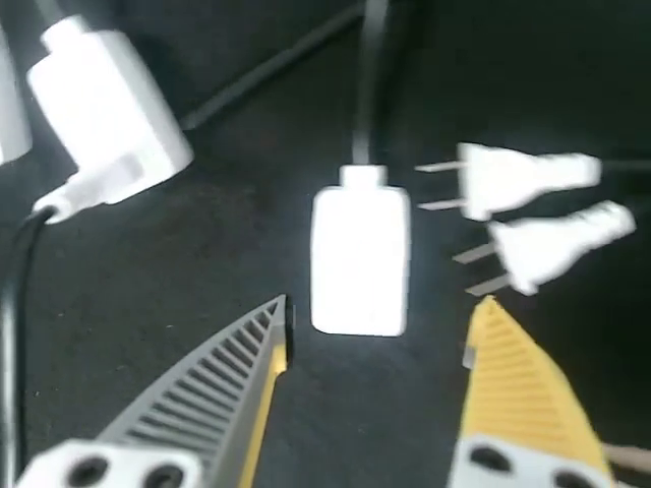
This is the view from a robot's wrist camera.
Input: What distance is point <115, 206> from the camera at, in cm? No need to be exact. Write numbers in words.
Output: Eighteen centimetres
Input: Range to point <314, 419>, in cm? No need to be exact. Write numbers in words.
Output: Nineteen centimetres
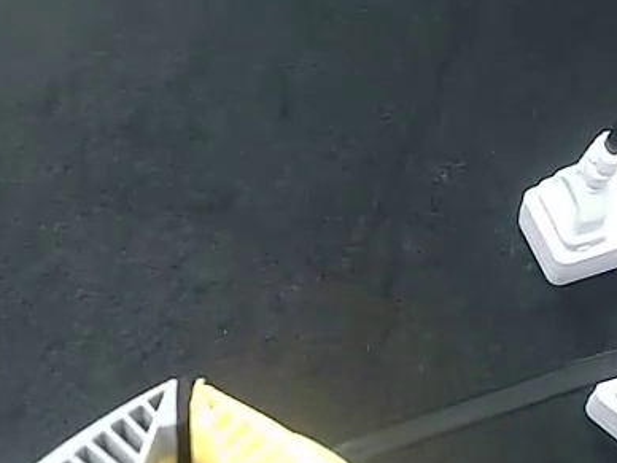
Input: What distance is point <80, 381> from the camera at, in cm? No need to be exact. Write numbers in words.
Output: Twenty-two centimetres
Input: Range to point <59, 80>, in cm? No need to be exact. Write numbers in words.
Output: Twenty-nine centimetres
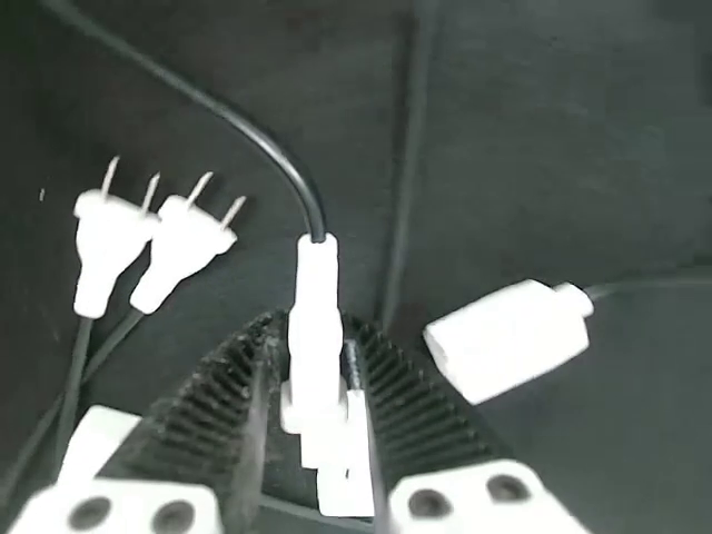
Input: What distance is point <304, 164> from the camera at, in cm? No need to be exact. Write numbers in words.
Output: Seventeen centimetres
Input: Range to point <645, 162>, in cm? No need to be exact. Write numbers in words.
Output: Nineteen centimetres
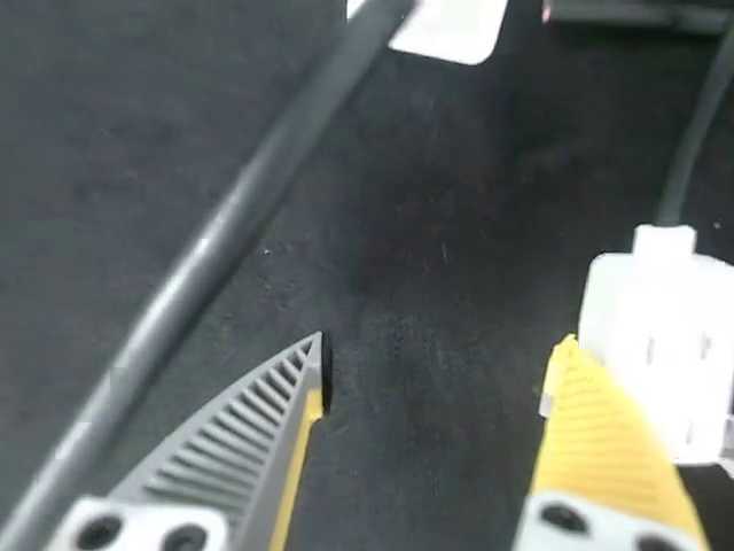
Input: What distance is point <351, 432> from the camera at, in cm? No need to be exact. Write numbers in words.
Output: Fifteen centimetres
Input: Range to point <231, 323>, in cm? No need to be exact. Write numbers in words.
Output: Fourteen centimetres
